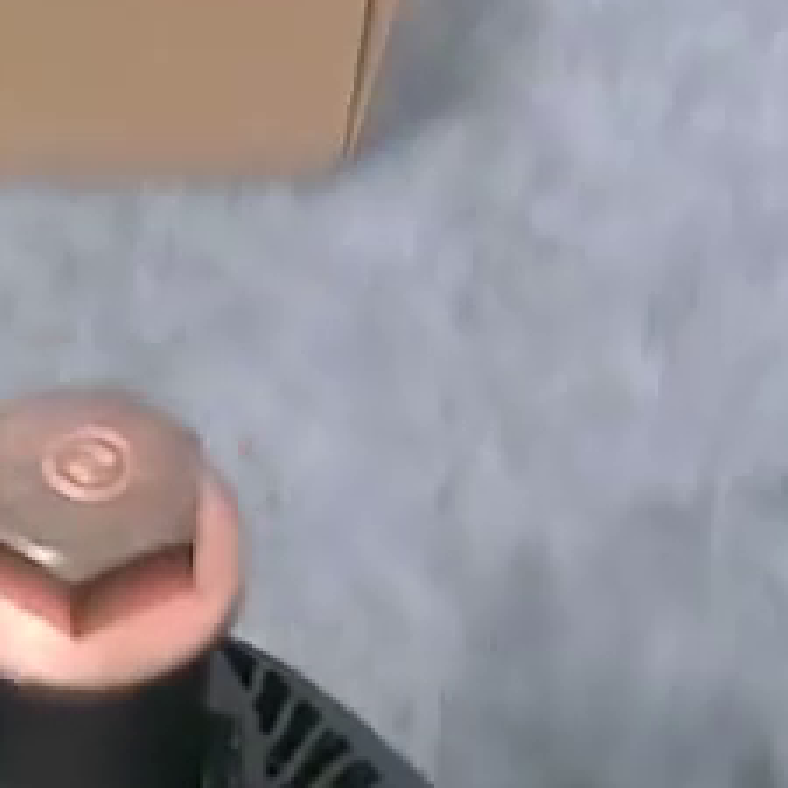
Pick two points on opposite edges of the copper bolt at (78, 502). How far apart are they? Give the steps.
True size ≈ 1.9 cm
Edges: (78, 390), (78, 688)
Apparent size = 688 - 390 = 298 px
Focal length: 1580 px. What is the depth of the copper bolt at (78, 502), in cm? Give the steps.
Depth = focal length · true size / apparent size = 1580 · 1.9 / 298 = 10.1 cm
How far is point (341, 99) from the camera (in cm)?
29.0
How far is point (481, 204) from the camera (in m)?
0.312
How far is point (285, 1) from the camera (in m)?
0.270
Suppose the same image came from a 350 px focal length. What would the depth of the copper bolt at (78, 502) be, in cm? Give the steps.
Depth = focal length · true size / apparent size = 350 · 1.9 / 298 = 2.2 cm
